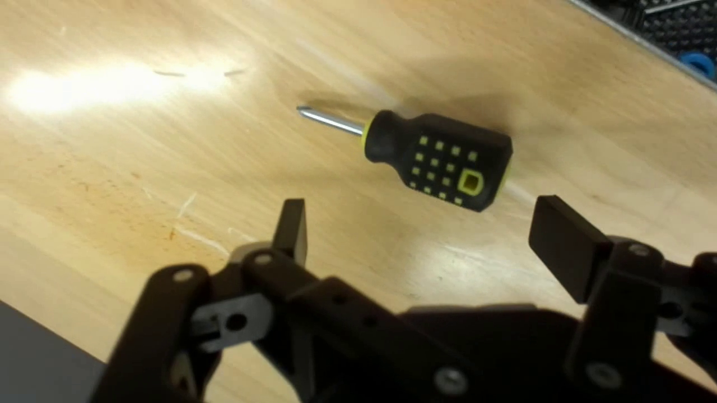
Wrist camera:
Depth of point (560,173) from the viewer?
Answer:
18.4cm.
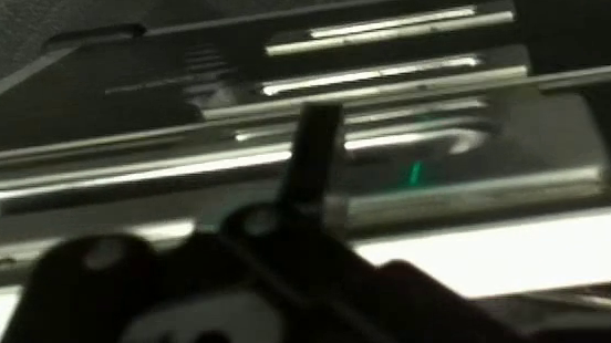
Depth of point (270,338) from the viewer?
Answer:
10.7cm.
